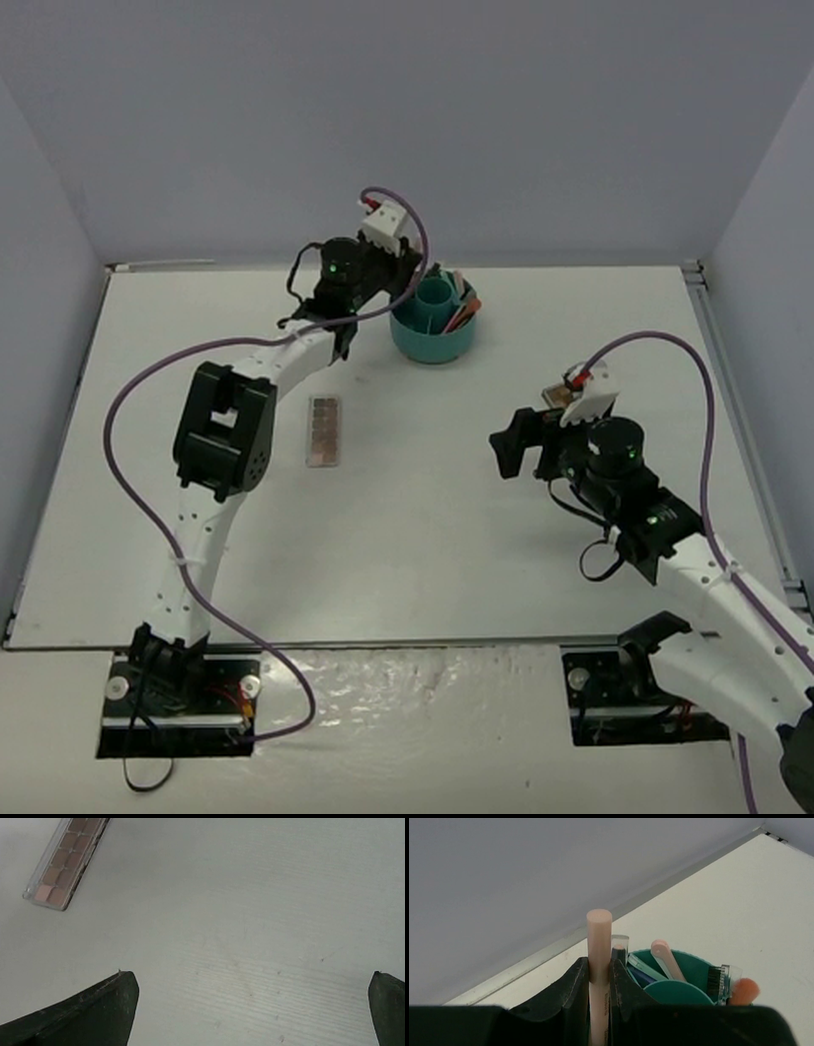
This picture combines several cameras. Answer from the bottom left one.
the pink palette at (69, 866) horizontal side vs hand = left
the pink palette at (69, 866) distance along gripper axis (mm) = 227
